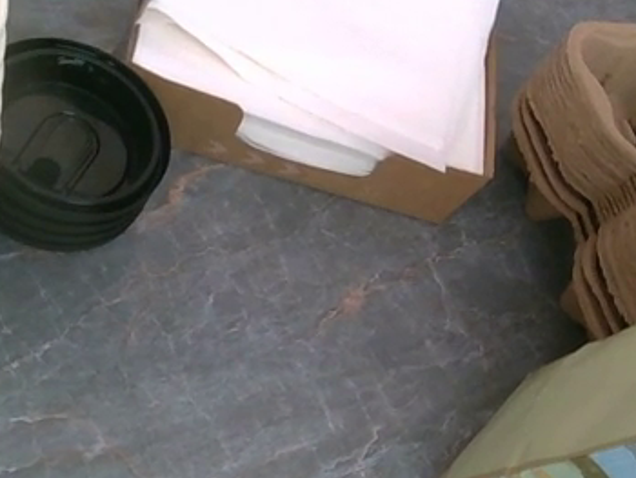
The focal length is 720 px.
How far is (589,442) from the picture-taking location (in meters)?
0.273

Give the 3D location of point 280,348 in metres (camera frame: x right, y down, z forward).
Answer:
(-0.020, 0.057, 0.371)

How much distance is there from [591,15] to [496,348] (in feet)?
1.105

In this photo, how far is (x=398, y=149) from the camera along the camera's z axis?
0.383 metres

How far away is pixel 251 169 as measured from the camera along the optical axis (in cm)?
41.1

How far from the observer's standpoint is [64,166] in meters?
0.323

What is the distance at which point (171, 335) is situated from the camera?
13.84 inches

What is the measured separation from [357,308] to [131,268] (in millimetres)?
125

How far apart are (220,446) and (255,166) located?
0.513 feet

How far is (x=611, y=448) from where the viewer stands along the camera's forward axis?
0.256 m

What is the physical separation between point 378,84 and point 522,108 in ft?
0.344

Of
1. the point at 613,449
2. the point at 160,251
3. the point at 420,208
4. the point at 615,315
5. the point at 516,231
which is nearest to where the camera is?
the point at 613,449

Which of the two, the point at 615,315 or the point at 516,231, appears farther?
the point at 516,231

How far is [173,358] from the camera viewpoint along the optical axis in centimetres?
34.7

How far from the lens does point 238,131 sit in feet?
1.238

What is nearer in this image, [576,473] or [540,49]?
[576,473]

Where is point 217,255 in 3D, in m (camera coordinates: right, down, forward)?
(-0.054, 0.009, 0.381)

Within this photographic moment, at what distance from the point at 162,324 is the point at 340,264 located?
0.110 metres

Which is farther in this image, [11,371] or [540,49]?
[540,49]

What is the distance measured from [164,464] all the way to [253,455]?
4.3 centimetres

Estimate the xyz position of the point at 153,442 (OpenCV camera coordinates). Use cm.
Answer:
(-7.7, 9.5, 32.6)

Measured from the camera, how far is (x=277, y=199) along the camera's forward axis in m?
0.411

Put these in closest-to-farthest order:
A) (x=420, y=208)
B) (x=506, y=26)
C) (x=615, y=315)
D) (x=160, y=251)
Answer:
1. (x=160, y=251)
2. (x=615, y=315)
3. (x=420, y=208)
4. (x=506, y=26)
